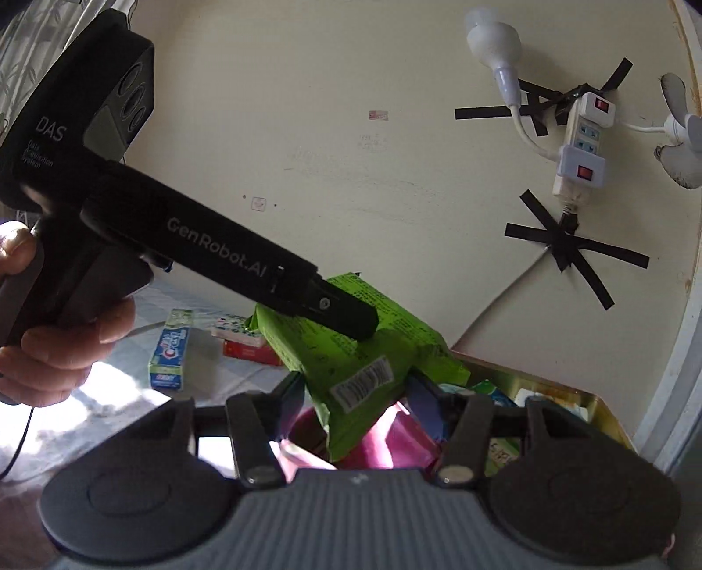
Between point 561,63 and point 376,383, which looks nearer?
point 376,383

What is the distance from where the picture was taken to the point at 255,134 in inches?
21.45

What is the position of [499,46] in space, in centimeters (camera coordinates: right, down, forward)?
(18.8, -34.3, 30.9)

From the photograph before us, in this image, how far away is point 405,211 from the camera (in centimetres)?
47.8

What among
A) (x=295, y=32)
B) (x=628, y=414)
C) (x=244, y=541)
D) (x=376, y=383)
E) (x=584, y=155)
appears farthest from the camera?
(x=295, y=32)

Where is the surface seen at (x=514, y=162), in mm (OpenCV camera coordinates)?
(225, -201, 406)

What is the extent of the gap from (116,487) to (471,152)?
1.664 ft

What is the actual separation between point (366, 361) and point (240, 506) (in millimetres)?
87

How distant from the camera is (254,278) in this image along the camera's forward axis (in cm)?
10.0

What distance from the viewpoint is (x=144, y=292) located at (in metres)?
0.60

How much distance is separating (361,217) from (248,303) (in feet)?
0.90

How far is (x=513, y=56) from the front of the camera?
31.6 centimetres

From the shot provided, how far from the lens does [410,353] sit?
13.9cm

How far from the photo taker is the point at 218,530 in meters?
0.04

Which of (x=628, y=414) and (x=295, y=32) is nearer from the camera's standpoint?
(x=628, y=414)

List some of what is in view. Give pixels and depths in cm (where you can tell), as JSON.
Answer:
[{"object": "toothpaste box", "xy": [169, 351], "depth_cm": 34.5}, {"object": "pink packet", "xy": [395, 443]}, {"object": "red box", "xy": [250, 351], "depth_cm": 43.2}]

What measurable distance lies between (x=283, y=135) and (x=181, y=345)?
398 mm

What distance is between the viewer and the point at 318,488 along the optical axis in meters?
0.05
